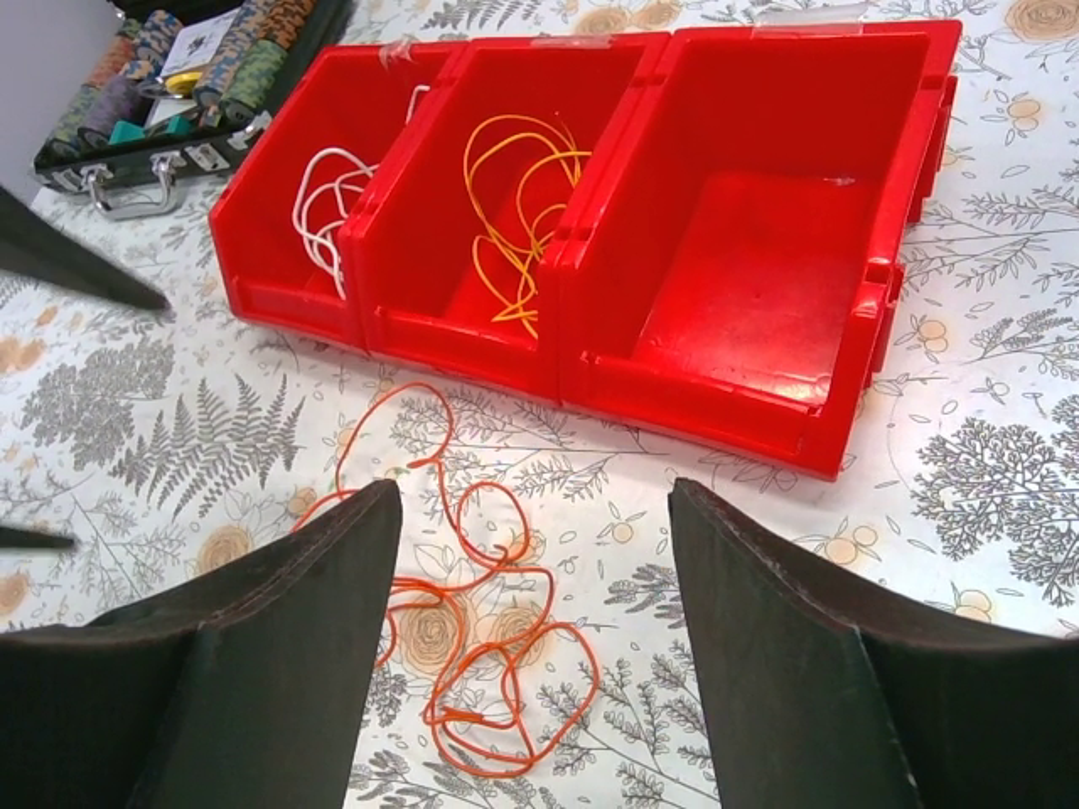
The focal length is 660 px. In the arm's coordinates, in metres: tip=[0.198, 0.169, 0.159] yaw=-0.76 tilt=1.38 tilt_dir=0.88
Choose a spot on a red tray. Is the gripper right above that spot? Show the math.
Red tray: at (720, 273)
Where the gripper would land: (671, 619)
Offset right in the picture ≈ 0.041 m
Offset up in the picture ≈ 0.166 m
Picture right, in the arm's axes = (cos(yaw), sin(yaw)) = (cos(-0.76), sin(-0.76)) = (0.725, -0.689)
Picture up, in the arm's axes = (-sin(yaw), cos(yaw)) = (0.689, 0.725)
Move = offset right × picture right + offset up × picture up = 0.041 × (0.725, -0.689) + 0.166 × (0.689, 0.725) = (0.144, 0.092) m
Goal = tip + move = (0.198, 0.169) + (0.144, 0.092) = (0.342, 0.261) m
Length of the move = √(0.144² + 0.092²) = 0.171 m
Lined up (within 0.02 m)? 0.171 ≥ 0.02, so no
